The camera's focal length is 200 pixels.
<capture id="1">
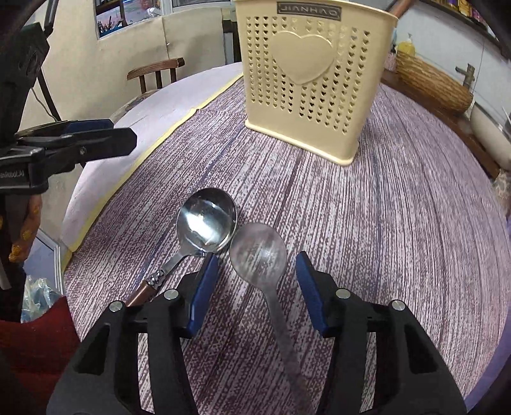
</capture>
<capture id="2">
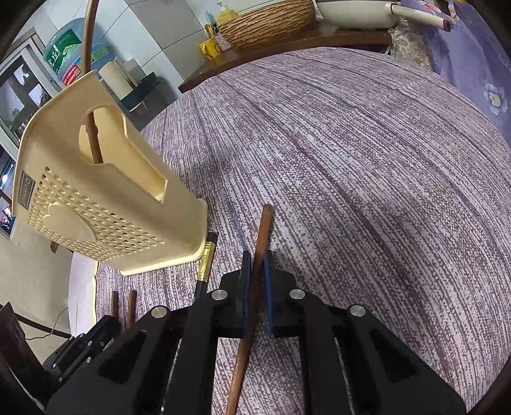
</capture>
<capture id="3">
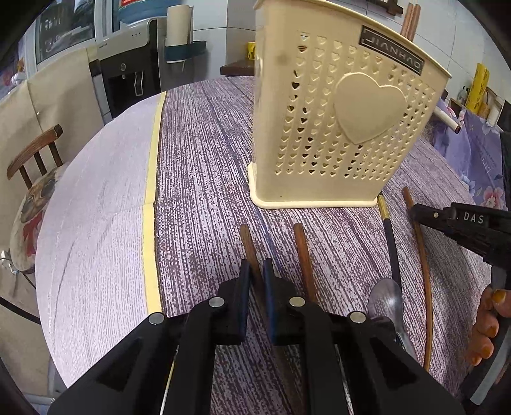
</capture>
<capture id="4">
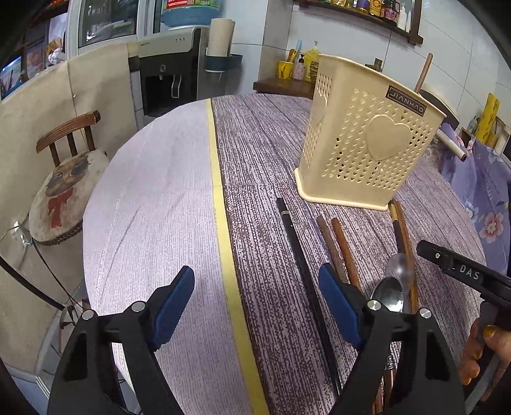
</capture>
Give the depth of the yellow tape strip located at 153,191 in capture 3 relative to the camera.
0.166 m
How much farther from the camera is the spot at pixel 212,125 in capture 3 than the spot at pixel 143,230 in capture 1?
0.104 m
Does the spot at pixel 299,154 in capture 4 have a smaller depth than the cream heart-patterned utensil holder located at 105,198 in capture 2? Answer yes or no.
no
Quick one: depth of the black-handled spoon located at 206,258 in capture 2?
0.144 m
